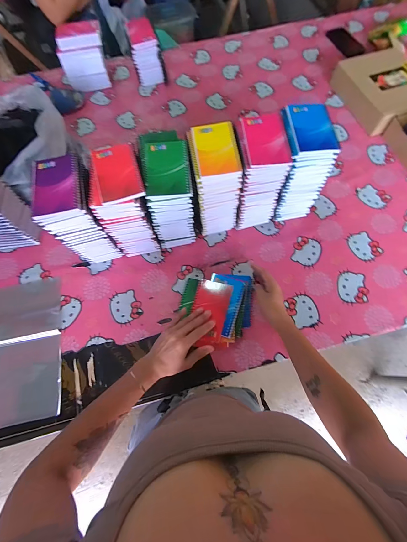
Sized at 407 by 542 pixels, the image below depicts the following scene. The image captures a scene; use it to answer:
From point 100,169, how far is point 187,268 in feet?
0.983

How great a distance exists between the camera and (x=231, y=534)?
179 millimetres

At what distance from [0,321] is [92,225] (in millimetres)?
389

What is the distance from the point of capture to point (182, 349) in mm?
486

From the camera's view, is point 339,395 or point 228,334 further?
point 228,334

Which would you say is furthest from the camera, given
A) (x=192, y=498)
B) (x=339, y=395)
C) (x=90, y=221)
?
(x=90, y=221)

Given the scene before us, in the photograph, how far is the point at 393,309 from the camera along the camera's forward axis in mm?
598

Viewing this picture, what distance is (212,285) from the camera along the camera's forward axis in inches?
22.22

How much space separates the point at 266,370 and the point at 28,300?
47.91 inches

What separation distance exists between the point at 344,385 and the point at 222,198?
43.4cm

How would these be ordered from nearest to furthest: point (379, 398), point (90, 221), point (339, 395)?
point (339, 395), point (90, 221), point (379, 398)

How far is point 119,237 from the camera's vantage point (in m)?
0.567

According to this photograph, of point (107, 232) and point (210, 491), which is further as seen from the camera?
point (107, 232)

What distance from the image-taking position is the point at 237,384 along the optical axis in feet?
4.536

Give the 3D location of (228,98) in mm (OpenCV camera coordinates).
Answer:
(92, -626, 887)

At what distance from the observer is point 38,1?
929 mm

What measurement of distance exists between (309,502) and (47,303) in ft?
2.128

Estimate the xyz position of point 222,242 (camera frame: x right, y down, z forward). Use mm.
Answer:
(52, -78, 664)

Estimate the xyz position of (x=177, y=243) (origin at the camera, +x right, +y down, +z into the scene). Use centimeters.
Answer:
(-6.9, -7.4, 64.8)

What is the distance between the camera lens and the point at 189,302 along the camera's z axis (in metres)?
0.572

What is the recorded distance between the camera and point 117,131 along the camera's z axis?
85.6 cm

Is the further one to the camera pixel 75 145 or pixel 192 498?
pixel 75 145

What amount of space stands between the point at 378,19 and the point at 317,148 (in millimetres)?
1150
